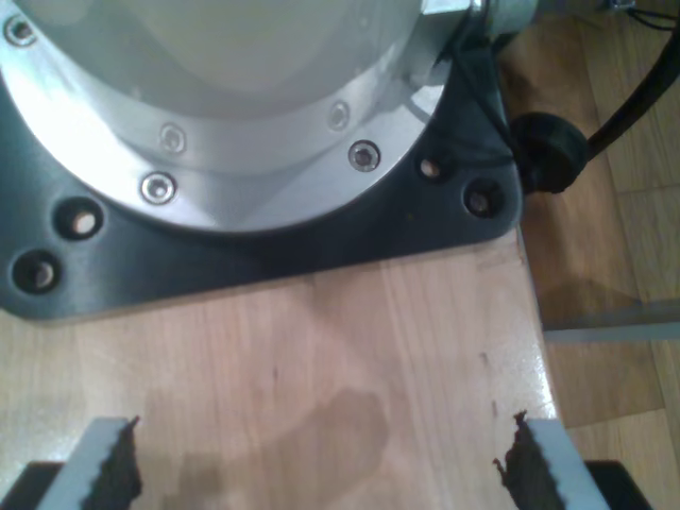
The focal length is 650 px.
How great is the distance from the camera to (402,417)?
0.595ft

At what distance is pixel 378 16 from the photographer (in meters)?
0.082

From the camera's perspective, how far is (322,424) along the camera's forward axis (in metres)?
0.179

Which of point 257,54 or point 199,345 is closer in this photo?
point 257,54

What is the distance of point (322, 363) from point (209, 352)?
3.1 centimetres

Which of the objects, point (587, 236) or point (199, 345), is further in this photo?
point (587, 236)

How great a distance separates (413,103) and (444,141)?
0.043 feet

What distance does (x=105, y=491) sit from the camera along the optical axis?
0.109 m

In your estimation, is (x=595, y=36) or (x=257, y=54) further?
(x=595, y=36)

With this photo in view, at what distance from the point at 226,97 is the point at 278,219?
71mm

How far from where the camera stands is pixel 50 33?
8.2cm

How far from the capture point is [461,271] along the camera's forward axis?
0.188m

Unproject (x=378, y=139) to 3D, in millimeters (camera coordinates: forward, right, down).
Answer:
(149, 9, -28)

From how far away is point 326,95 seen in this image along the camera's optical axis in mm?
99

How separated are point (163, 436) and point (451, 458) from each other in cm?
7.9

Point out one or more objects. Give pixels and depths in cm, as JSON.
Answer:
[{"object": "wooden bench", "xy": [320, 352], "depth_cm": 18.1}]

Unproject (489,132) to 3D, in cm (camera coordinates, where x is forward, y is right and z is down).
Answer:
(19.0, 4.3, -3.7)

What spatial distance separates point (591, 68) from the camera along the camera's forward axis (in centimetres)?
106.4
